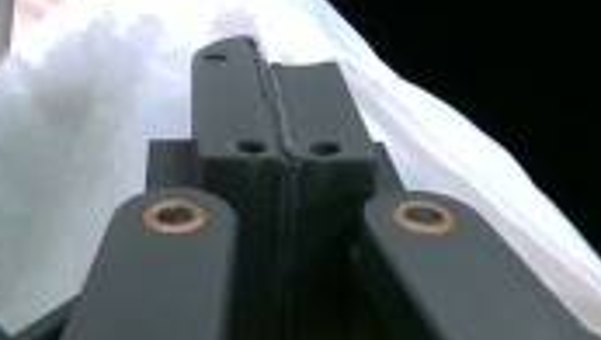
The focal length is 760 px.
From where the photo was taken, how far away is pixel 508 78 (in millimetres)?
1319

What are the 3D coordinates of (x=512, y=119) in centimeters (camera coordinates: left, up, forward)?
(-35.3, 8.7, 132.1)

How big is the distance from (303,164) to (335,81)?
27mm

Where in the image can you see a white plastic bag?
[71,105]

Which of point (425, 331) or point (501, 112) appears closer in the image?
point (425, 331)

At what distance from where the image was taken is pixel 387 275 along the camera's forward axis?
7.3cm

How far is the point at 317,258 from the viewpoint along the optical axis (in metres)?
0.091

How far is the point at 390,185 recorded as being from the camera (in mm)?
94

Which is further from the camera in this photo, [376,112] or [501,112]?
[501,112]

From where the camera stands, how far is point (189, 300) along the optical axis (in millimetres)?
65

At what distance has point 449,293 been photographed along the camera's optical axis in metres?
0.068

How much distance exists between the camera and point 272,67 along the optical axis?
116 millimetres

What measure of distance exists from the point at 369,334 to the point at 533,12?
1270mm

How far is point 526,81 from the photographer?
1296mm

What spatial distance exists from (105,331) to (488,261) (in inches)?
1.39

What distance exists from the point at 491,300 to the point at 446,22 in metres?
1.381

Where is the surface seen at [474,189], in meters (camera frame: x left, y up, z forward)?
(-0.035, -0.004, 0.161)

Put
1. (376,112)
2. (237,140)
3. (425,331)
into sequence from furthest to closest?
(376,112) > (237,140) > (425,331)
